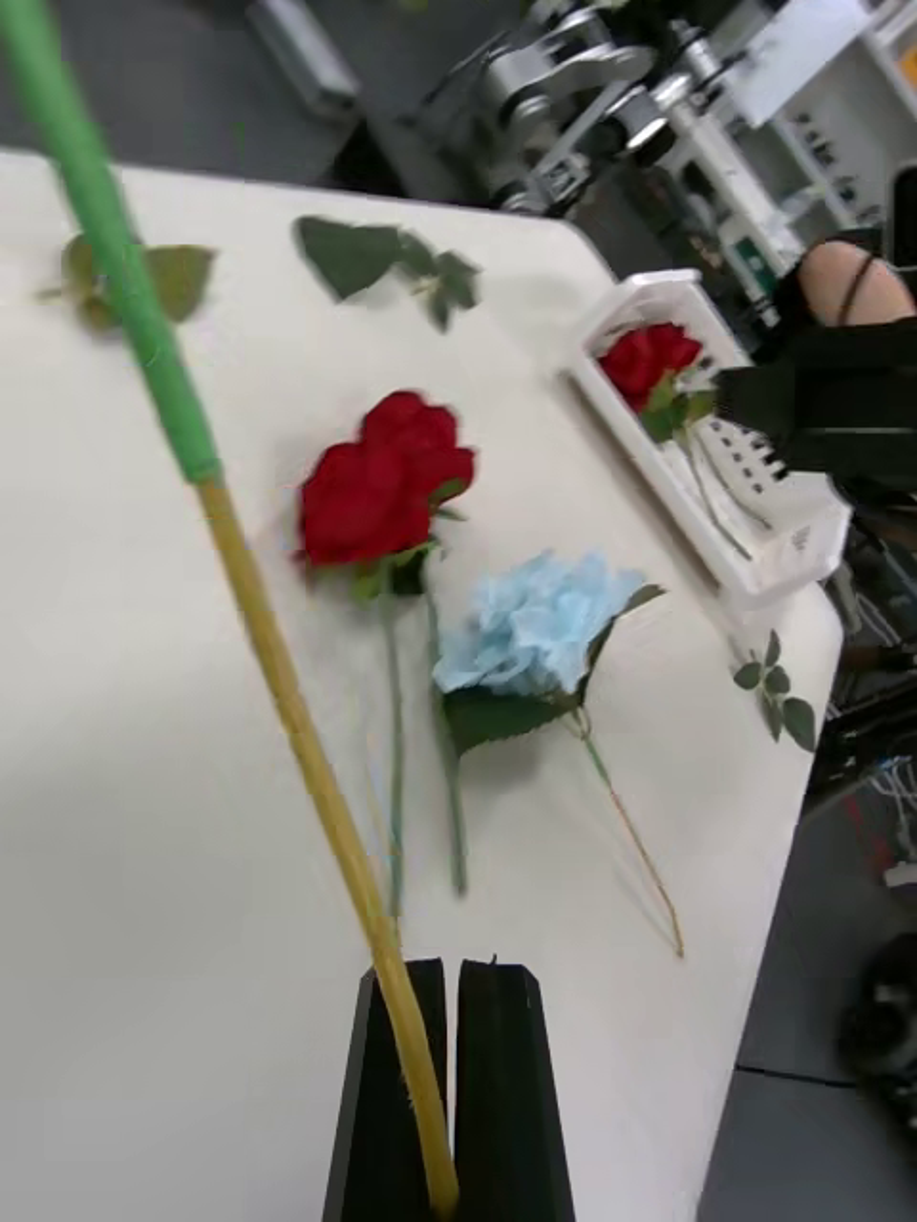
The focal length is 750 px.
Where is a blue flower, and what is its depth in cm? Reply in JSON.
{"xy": [539, 625], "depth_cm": 42.3}
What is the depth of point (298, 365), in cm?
52.1
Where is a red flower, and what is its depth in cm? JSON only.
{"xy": [635, 367], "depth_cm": 80.5}
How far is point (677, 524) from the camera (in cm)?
84.6
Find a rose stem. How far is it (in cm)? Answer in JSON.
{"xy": [457, 821], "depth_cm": 42.7}
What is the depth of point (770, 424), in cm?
34.4
